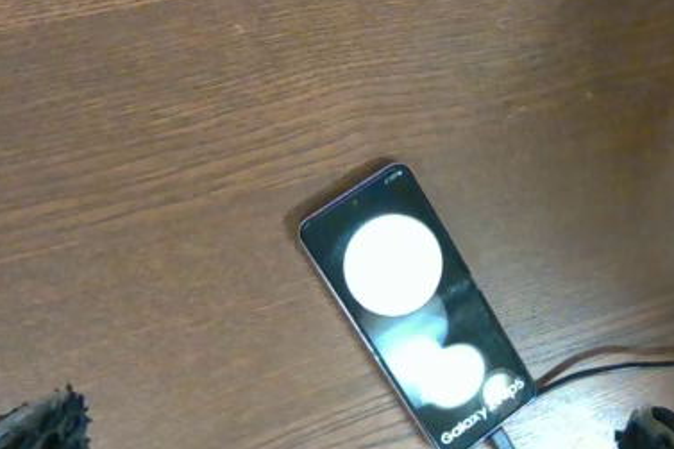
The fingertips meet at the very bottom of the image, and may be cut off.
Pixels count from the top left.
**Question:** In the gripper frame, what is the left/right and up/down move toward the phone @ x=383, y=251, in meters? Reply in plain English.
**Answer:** It's 0.010 m right and 0.078 m down.

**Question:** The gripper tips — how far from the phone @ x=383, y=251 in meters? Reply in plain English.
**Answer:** The phone is 0.223 m away.

